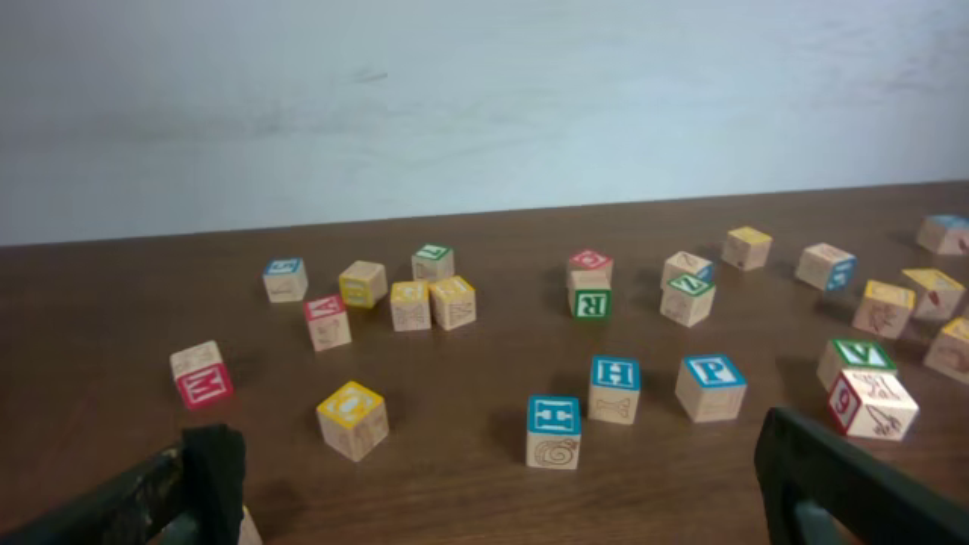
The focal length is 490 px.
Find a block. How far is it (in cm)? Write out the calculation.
Pixel: (553, 441)
Endpoints: (552, 468), (555, 397)
Size in the image = √((555 - 552)² + (468 - 397)²) = 71 px
Real size ≈ 4.1 cm
Distance from the camera = focal length × real size / size in the image = 490 × 4.1 / 71 = 28.3 cm
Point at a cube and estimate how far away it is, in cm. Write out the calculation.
Pixel: (712, 385)
Endpoints: (676, 388), (745, 388)
Size in the image = 745 - 676 = 69 px
Real size ≈ 4.3 cm
Distance from the camera = focal length × real size / size in the image = 490 × 4.3 / 69 = 30.5 cm
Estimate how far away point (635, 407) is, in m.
0.313
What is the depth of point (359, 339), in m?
0.409
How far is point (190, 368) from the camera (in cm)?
33.5
